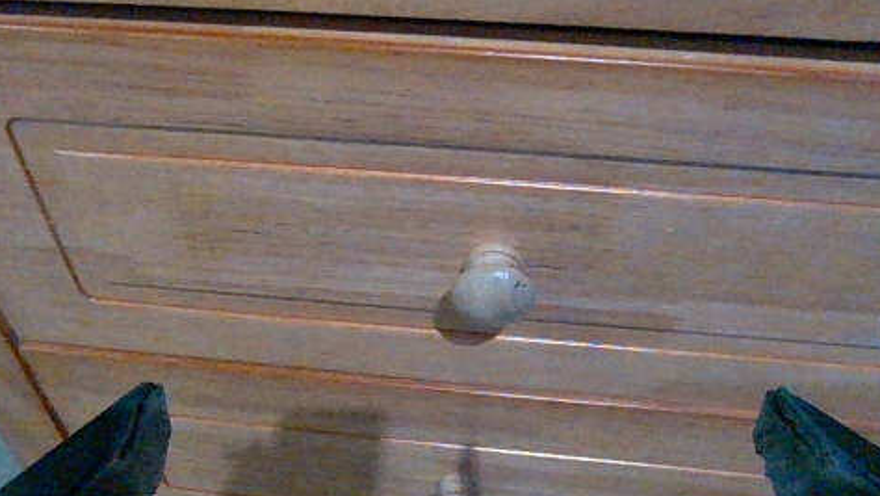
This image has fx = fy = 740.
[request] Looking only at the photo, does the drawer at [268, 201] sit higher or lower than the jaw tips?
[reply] The drawer at [268, 201] is higher in the photo.
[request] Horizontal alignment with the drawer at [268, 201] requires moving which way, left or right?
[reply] Easy: left.
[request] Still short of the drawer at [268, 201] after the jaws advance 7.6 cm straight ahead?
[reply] yes
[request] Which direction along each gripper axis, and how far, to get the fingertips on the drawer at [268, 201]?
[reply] You'd move 4.6 cm to the left, 2.6 cm down and 12.2 cm forward.
